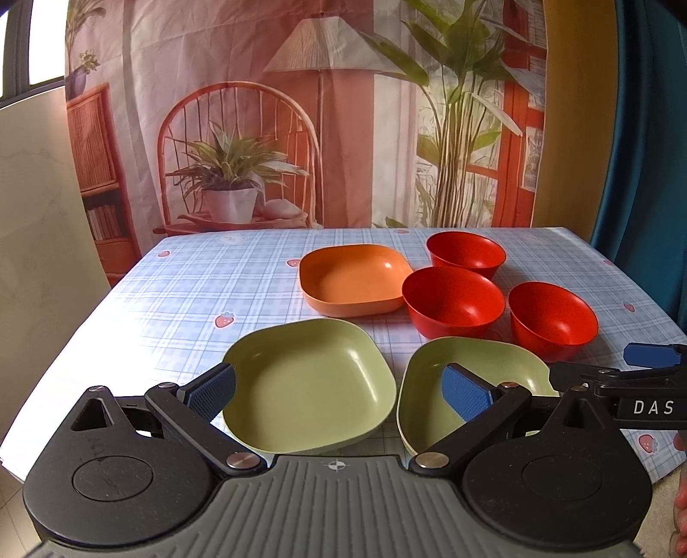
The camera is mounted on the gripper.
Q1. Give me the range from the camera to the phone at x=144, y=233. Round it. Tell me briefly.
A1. I can't find the phone in this picture.

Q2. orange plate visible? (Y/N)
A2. Y

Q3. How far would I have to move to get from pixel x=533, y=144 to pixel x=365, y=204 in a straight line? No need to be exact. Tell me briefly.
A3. It's about 406 mm.

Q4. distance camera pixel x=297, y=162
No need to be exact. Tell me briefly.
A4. It's roughly 634 mm from the lens.

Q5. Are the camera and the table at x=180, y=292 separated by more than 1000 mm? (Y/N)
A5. N

